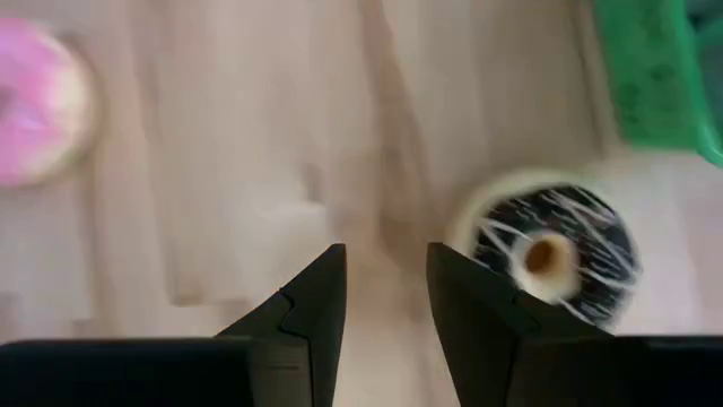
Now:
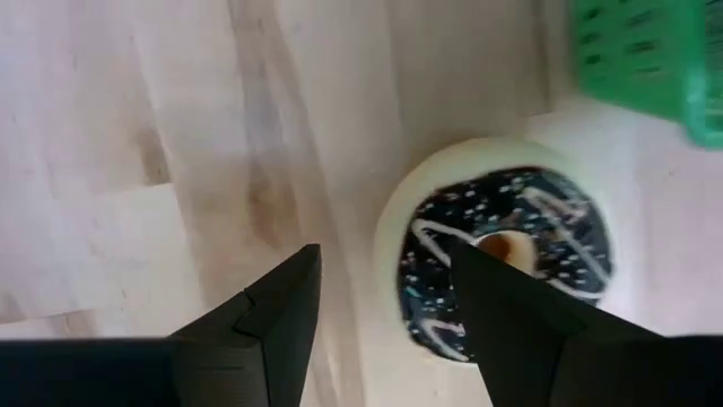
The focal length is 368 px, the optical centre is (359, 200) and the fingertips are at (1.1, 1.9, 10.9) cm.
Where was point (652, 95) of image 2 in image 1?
[676, 133]
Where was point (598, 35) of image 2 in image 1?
[632, 89]
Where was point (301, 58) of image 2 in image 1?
[422, 120]
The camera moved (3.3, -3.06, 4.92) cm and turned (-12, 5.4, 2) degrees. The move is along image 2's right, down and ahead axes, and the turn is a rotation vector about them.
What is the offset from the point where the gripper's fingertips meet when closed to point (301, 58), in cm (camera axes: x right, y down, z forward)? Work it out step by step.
In image 1: (422, 120)
Lens distortion: small
With the camera's turn undone = (422, 120) rotated by (12, -5.4, -2) degrees = (385, 34)
Disparity in x = 385 - 301 = 84 px
Pixels from centre = 385 - 359 = 26 px
Depth = (focal length × move right - pixels from centre × move ahead) / disparity = (368 × 3.3 - 26 × 4.92) / 84 = (1214.4 - 127.92) / 84 = 1086.48 / 84 = 12.9 cm
Right of the camera = (x - centre x) × depth / focal length = (301 - 359) × 12.9 / 368 = -2.0 cm
Down from the camera = (y - centre y) × depth / focal length = (58 - 200) × 12.9 / 368 = -5.0 cm
From the fingertips = (right, down, depth) - fingertips = (-2.0, -5.0, 12.9) - (1.1, 1.9, 10.9) = (-3.1, -6.9, 2.0) cm
Between the fingers? no
